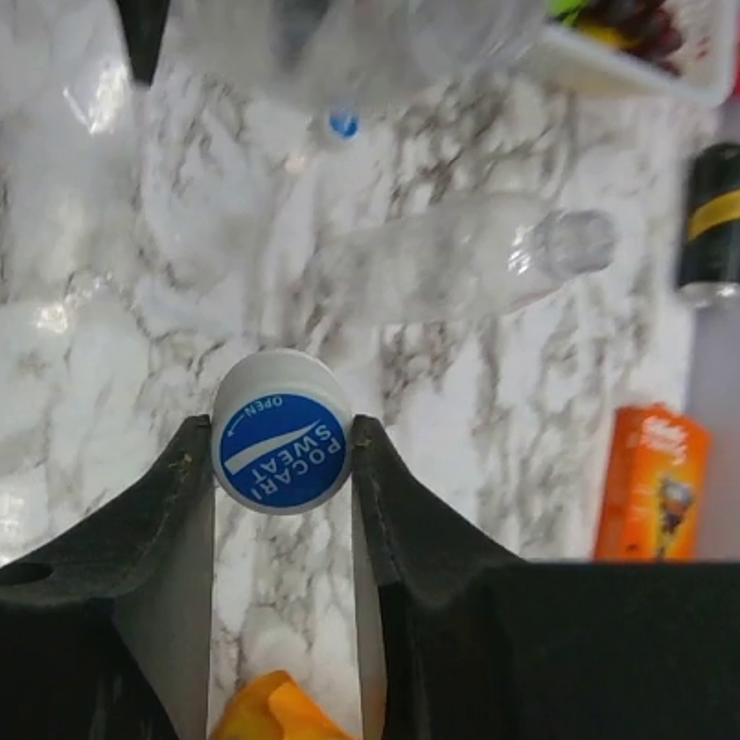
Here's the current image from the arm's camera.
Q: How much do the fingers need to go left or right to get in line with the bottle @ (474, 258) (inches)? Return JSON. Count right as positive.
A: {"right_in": 3.3}
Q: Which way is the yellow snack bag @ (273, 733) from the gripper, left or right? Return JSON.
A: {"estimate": "left"}
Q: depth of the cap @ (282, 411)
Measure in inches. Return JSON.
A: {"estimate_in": 5.3}
